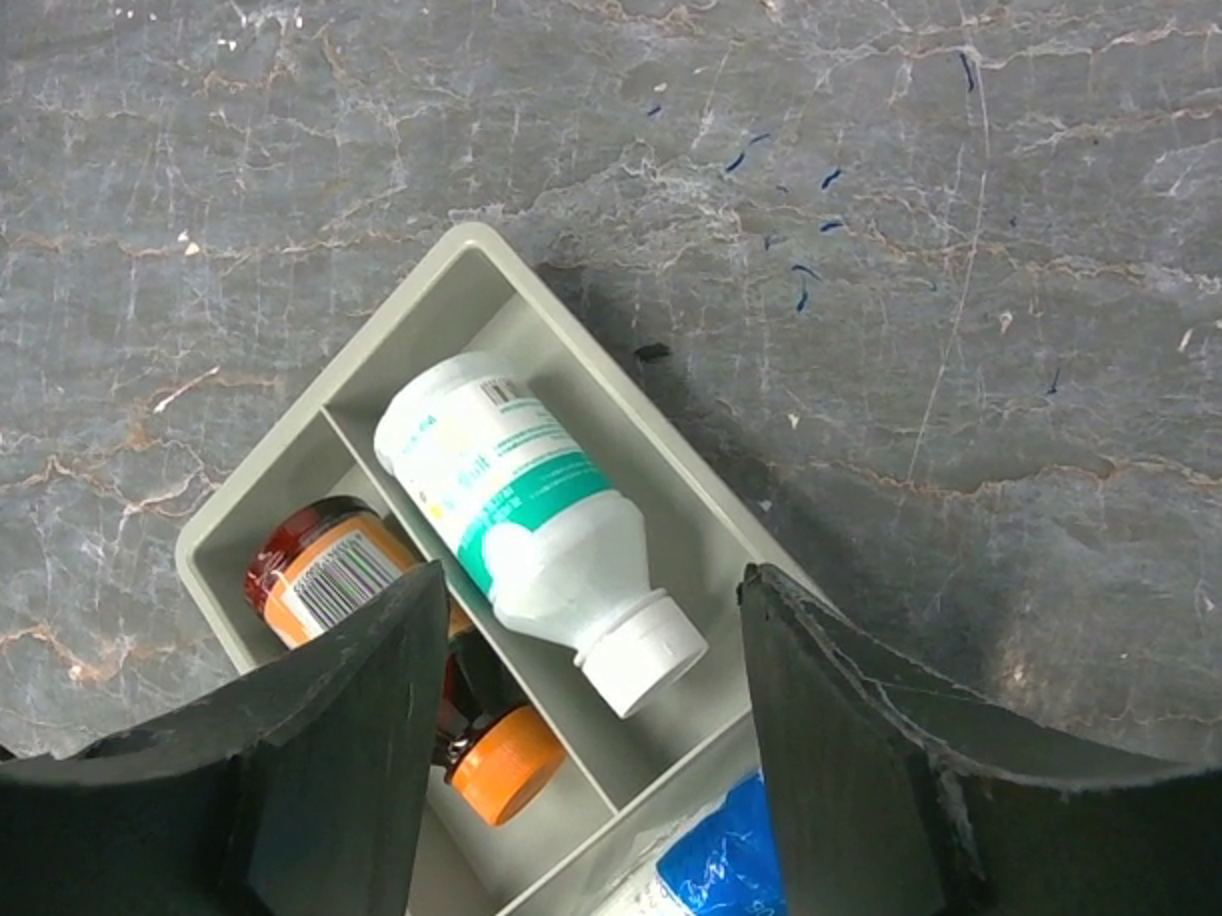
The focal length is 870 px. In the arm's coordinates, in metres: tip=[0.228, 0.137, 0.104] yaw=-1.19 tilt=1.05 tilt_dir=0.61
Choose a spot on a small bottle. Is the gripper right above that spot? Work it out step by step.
Small bottle: pixel (545, 531)
Spot straight below the gripper: (721, 582)
Error right in the image ≈ -0.033 m
Error up in the image ≈ 0.012 m
Image right, in the arm's axes = (cos(yaw), sin(yaw)) = (cos(-1.19), sin(-1.19)) = (0.372, -0.928)
Image up, in the arm's axes = (-sin(yaw), cos(yaw)) = (0.928, 0.372)
Move = error right · image right + error up · image up = -0.033 · (0.372, -0.928) + 0.012 · (0.928, 0.372) = (-0.001, 0.035) m
Target = tip + move = (0.228, 0.137) + (-0.001, 0.035) = (0.227, 0.172) m
Length of the move = √((-0.001)² + 0.035²) = 0.035 m
Lined up (within 0.02 m)? 0.035 ≥ 0.02, so no
